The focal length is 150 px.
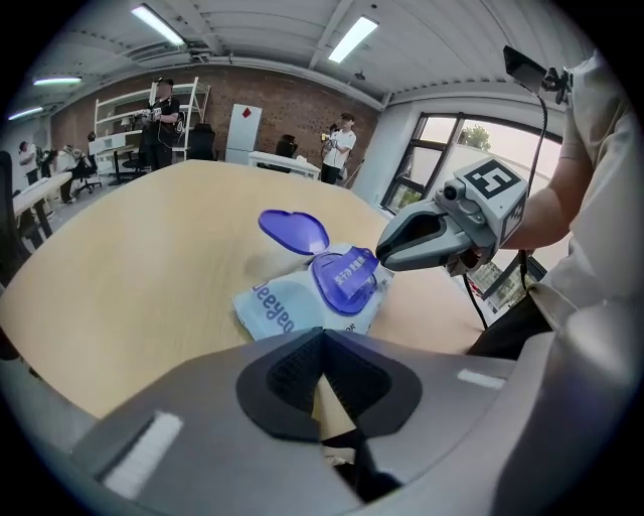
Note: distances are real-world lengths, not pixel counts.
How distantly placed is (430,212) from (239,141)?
3.545 m

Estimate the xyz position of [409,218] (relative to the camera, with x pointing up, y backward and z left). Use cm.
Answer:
(5.0, -18.5, -11.9)

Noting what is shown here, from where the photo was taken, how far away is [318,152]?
133.94 inches

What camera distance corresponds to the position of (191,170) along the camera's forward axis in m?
0.485

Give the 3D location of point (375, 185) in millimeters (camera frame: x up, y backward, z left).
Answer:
(1608, -3212, -1265)

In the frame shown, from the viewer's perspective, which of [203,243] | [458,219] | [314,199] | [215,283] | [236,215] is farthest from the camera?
[314,199]

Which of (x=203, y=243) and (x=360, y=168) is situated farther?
(x=360, y=168)

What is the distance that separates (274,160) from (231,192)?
1381 mm

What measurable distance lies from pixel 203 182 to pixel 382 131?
4.185 metres

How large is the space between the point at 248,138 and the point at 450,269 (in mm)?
3560

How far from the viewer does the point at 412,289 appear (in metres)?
0.299

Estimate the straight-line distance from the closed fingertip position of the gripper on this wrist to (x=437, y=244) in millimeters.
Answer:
140

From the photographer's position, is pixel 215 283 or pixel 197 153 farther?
pixel 197 153

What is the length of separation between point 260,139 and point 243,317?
4.166 m

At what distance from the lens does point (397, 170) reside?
9.432ft

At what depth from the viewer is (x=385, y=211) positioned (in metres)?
3.096

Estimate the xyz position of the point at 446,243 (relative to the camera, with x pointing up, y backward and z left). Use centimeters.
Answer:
(1.3, -13.8, -13.6)

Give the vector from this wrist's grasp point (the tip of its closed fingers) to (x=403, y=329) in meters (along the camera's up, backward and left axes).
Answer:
(-0.062, -0.098, -0.121)

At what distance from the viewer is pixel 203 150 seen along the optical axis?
2244mm

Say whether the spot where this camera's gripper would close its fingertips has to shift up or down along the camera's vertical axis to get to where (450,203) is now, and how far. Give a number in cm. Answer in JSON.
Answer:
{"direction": "up", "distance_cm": 11.9}

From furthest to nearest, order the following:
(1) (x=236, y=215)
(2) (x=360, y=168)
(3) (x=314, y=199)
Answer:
(2) (x=360, y=168) > (3) (x=314, y=199) > (1) (x=236, y=215)

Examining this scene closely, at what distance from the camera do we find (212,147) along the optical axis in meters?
2.367

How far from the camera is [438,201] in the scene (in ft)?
0.555

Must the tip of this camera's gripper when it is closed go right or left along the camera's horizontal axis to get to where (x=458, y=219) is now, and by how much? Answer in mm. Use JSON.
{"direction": "right", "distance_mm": 153}

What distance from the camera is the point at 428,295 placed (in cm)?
29.9

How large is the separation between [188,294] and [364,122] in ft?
15.401

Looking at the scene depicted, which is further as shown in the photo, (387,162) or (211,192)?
(387,162)
